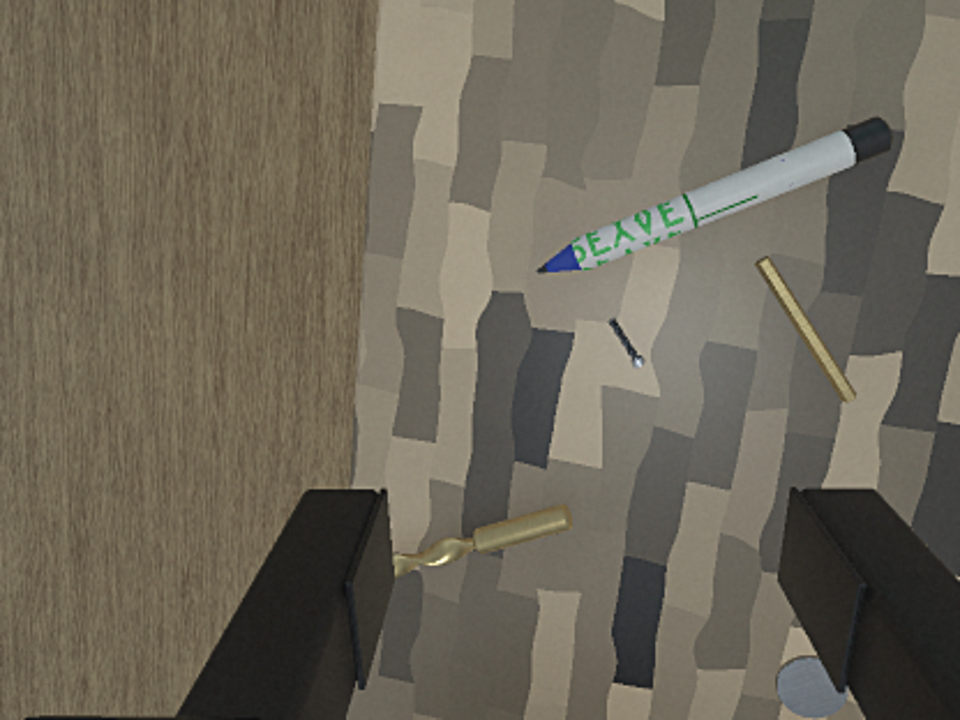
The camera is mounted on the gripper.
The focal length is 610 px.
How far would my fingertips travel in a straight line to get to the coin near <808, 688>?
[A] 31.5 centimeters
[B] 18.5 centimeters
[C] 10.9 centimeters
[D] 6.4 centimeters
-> B
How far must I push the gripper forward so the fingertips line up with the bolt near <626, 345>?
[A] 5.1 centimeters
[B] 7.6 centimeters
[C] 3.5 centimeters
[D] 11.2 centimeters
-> D
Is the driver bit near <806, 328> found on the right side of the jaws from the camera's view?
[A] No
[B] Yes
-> B
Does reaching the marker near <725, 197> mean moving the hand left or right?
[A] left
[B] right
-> B
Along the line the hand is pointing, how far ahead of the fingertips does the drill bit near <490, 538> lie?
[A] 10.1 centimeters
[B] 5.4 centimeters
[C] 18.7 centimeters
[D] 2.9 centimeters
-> A
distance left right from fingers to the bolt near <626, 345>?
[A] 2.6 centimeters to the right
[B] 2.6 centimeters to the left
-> A
